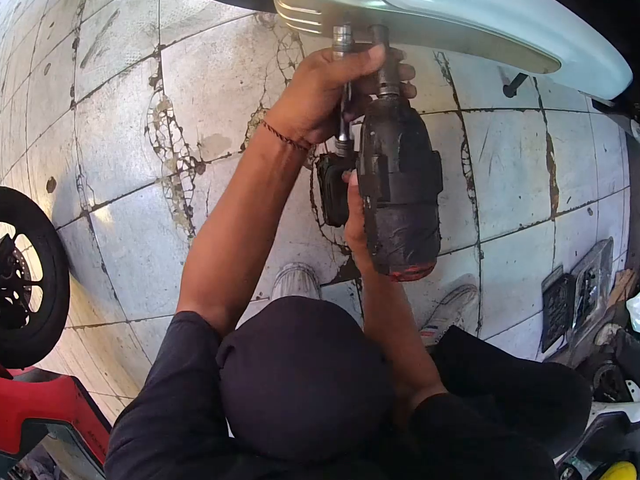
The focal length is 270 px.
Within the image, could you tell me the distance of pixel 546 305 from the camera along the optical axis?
23.95 inches

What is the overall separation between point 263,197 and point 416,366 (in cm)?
27.7

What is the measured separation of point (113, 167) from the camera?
467 millimetres

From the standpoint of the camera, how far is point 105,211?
0.492 metres

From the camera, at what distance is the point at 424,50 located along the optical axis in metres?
0.437

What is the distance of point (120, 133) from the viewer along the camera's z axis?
448 mm

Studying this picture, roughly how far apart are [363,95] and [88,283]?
0.786 m

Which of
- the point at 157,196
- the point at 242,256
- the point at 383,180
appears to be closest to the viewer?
the point at 383,180

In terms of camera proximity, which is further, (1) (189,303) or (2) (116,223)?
(2) (116,223)

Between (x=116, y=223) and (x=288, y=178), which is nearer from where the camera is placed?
(x=288, y=178)

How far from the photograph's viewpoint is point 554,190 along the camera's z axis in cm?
53.3

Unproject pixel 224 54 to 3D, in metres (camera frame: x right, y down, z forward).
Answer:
(-0.195, -0.373, 0.425)

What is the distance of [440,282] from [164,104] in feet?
2.348

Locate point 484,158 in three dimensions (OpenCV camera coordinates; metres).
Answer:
(0.366, -0.180, 0.503)

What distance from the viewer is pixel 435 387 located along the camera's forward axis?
0.297 metres

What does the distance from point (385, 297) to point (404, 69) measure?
10.07 inches

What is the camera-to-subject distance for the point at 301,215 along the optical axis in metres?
0.515

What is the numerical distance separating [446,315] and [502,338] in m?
0.292

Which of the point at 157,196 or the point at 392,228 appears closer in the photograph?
the point at 392,228

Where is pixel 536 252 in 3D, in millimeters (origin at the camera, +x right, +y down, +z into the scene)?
(597, 37, 568)

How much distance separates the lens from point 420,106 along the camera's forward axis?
1.533ft

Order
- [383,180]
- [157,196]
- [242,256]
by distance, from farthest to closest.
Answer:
[157,196]
[242,256]
[383,180]

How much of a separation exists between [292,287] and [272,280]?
0.052 meters
